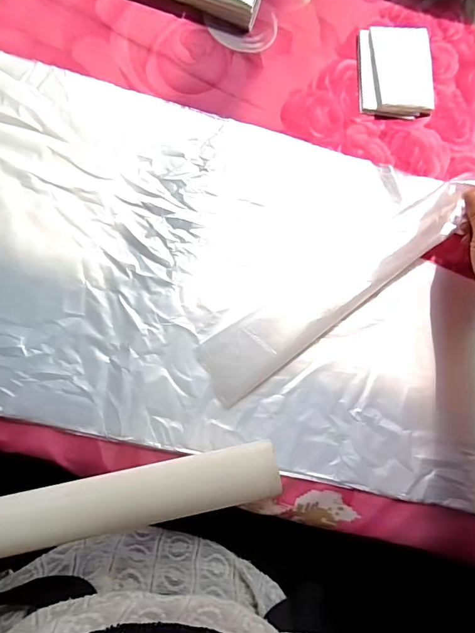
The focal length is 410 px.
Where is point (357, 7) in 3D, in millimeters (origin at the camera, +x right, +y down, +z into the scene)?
(123, -317, 427)

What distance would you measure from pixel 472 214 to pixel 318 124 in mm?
167

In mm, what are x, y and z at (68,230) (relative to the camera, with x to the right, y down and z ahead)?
(-149, -75, 358)

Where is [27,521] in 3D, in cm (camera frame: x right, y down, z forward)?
(-13.8, 13.4, 26.1)

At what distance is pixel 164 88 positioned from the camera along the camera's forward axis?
1.277 ft

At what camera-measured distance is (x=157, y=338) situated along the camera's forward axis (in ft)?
1.175

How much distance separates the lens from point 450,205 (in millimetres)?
378

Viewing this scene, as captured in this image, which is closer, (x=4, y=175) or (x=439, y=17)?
(x=4, y=175)

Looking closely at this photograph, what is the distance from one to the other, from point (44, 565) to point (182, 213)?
0.336 metres

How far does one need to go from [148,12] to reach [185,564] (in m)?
0.515

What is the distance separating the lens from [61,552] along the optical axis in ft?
1.169

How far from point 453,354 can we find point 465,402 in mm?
47

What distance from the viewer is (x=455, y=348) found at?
38.9cm

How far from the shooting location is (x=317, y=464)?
0.359 m

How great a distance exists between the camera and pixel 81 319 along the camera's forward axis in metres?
0.352

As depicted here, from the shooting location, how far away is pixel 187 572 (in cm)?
34.4

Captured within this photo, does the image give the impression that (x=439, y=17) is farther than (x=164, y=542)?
Yes

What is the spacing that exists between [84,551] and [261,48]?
0.499 m

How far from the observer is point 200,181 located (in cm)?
38.0

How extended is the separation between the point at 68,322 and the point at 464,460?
38.1cm
